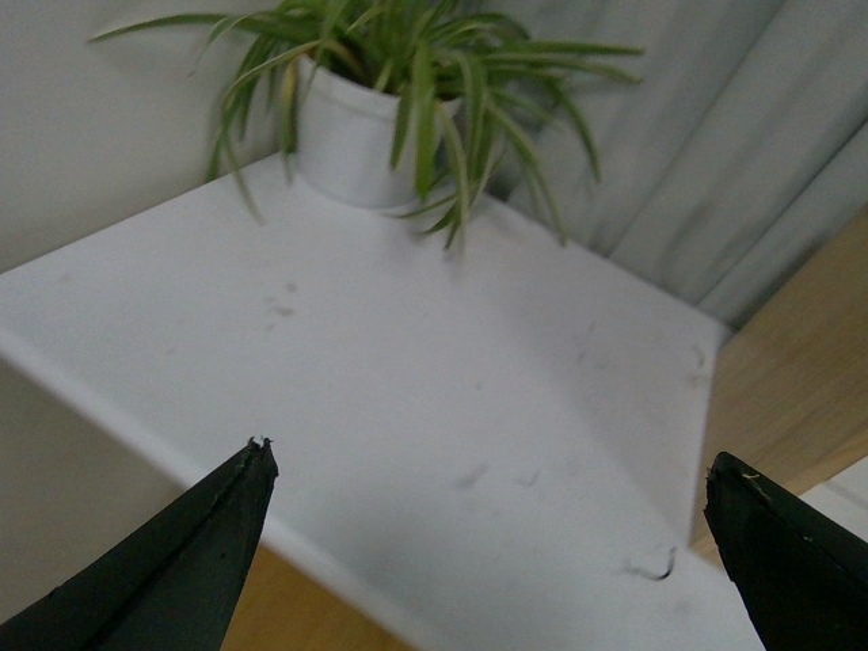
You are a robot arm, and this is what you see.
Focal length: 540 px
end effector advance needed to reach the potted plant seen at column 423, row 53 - 43.2 centimetres.
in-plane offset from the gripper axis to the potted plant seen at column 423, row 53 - 1.6 centimetres to the left, then 4.7 centimetres up.
